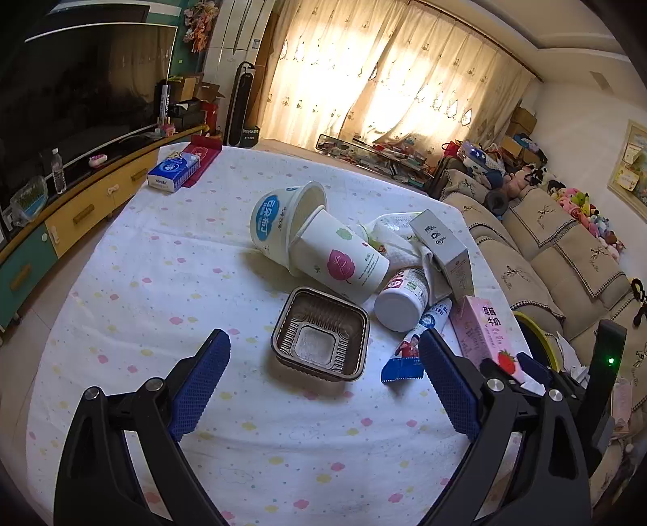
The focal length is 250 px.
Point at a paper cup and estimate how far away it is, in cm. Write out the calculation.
Position in the image: (344, 262)
Edges: (302, 231), (375, 289)
Size in the image = √((375 - 302)² + (289 - 231)²) = 93 px
Real size ≈ 8.2 cm
Depth = focal length × real size / size in the image = 250 × 8.2 / 93 = 22.0 cm
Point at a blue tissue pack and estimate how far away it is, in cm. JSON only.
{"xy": [172, 172], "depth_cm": 29.0}
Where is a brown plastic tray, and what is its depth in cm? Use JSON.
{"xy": [321, 334], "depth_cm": 21.1}
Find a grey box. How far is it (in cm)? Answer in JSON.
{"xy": [444, 251], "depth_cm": 22.4}
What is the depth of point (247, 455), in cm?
12.3
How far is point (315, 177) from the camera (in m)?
0.423
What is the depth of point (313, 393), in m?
0.171
